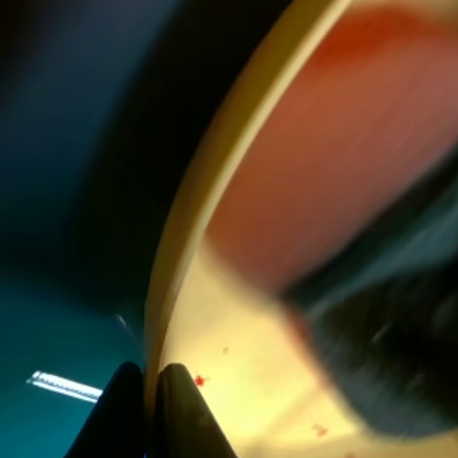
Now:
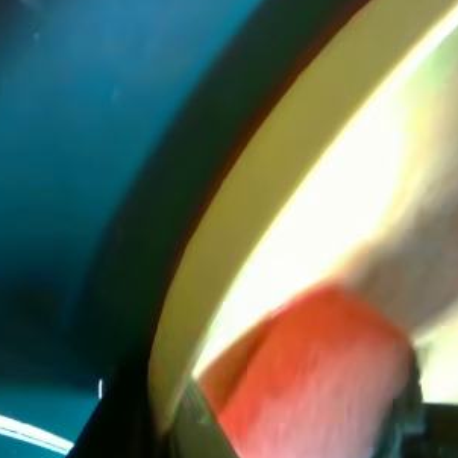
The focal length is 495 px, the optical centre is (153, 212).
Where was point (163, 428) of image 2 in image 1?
on the gripper
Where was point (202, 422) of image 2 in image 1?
on the gripper
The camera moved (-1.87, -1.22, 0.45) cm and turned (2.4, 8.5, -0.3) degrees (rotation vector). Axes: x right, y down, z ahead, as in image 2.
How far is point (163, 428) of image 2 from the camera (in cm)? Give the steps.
Match in image 1: it moves with the camera, so can't triangulate
Depth by eye ≈ 7.2 cm
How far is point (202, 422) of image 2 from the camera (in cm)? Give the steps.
Match in image 1: it moves with the camera, so can't triangulate
Depth by eye ≈ 6.9 cm
